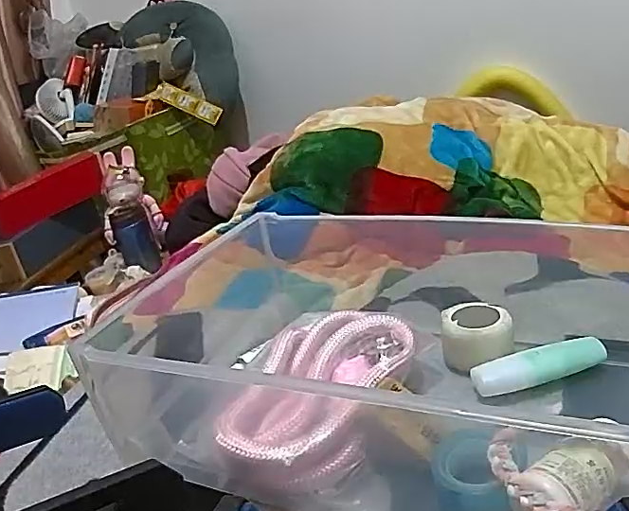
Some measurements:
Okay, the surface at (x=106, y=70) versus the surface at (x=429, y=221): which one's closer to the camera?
the surface at (x=429, y=221)
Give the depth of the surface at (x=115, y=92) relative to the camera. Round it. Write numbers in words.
one hundred eighty-four centimetres
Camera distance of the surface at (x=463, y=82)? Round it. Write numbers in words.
one hundred sixty-eight centimetres
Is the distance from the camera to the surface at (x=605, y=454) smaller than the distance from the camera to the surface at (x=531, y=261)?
yes
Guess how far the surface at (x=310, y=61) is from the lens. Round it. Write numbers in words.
one hundred eighty-seven centimetres
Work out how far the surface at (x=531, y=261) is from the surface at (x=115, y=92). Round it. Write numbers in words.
one hundred eighty-three centimetres
